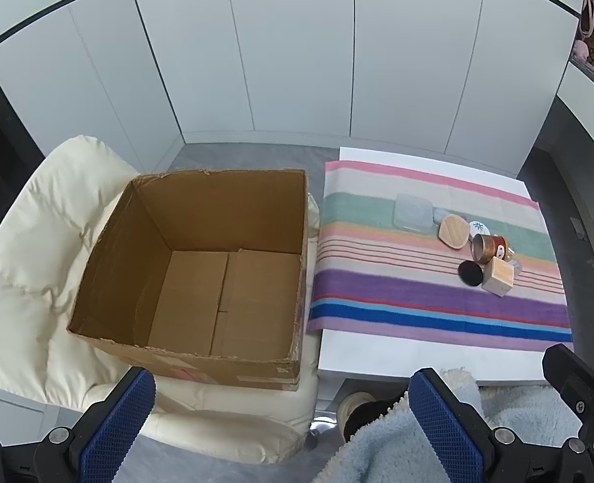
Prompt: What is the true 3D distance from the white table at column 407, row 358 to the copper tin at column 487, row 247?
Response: 264 millimetres.

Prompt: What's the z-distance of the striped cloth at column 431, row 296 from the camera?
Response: 501 millimetres.

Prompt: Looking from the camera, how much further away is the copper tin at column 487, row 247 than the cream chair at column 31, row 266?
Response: 129 millimetres.

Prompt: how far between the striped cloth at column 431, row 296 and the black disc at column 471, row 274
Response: 105 millimetres.

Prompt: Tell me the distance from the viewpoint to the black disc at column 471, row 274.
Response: 519 millimetres.

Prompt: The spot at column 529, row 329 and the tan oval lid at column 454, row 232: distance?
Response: 251 millimetres.

